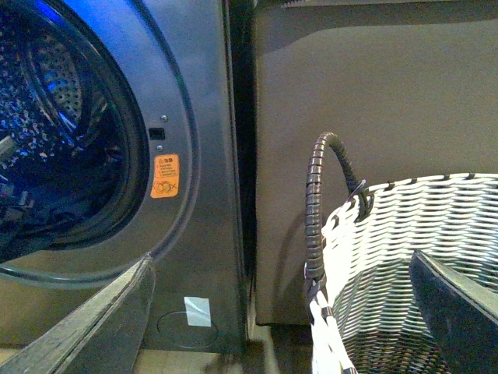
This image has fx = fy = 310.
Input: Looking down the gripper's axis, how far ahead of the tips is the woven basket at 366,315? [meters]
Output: 0.210 m.
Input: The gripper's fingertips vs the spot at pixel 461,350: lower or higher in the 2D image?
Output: Higher.
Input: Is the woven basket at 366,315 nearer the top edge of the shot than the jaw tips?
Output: No.
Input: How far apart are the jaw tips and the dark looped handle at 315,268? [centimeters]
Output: 10.8 cm.
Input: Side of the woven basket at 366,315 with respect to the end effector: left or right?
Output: Right.
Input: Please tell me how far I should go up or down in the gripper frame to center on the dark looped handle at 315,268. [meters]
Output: 0.073 m down.
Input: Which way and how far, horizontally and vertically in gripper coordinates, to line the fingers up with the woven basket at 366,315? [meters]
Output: 0.154 m right and 0.297 m down.
